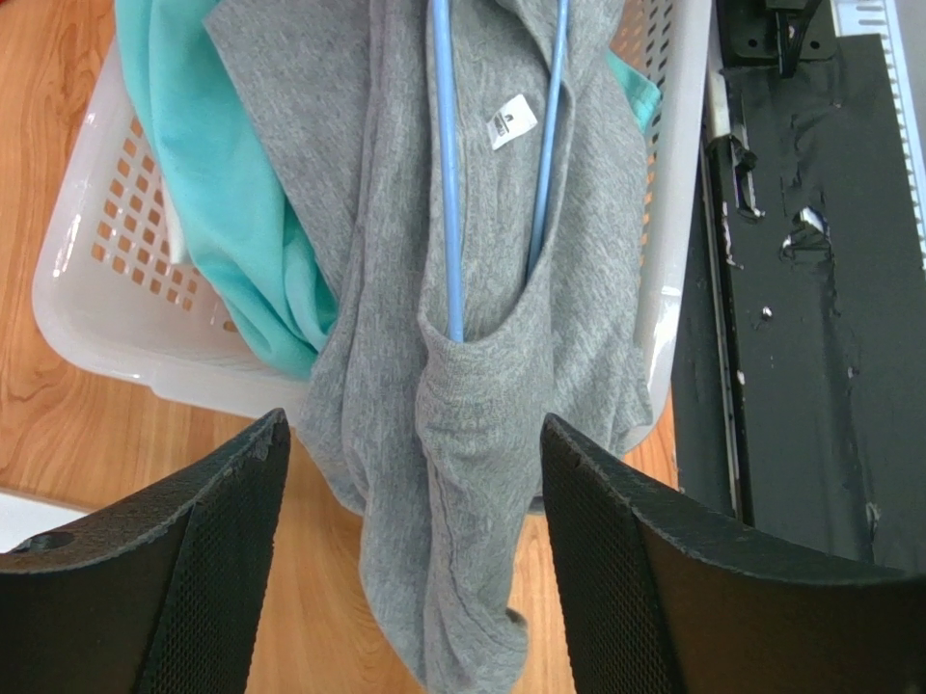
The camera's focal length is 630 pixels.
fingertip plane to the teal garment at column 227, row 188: 14.4 centimetres
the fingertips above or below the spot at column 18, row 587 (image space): above
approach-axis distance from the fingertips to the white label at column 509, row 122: 12.8 centimetres
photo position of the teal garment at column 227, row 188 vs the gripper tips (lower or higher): higher
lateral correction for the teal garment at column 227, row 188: left
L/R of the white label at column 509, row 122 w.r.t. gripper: right
